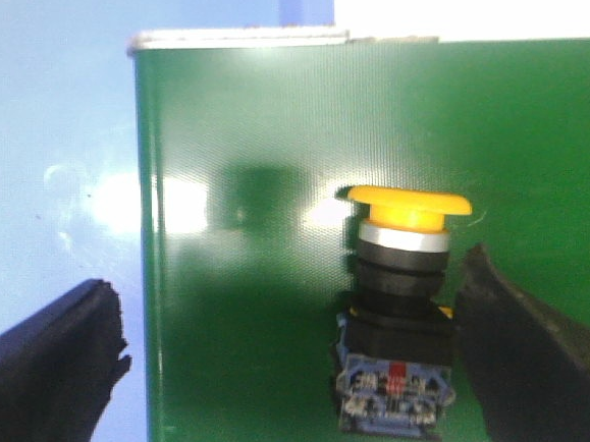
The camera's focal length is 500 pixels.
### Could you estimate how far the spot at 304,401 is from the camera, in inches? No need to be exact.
7 inches

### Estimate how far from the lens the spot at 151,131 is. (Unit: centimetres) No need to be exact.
18 centimetres

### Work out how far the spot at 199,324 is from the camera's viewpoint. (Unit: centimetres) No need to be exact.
18 centimetres

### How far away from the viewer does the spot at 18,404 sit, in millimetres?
71 millimetres

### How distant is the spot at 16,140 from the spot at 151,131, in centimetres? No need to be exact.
11 centimetres

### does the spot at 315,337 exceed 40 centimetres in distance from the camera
No

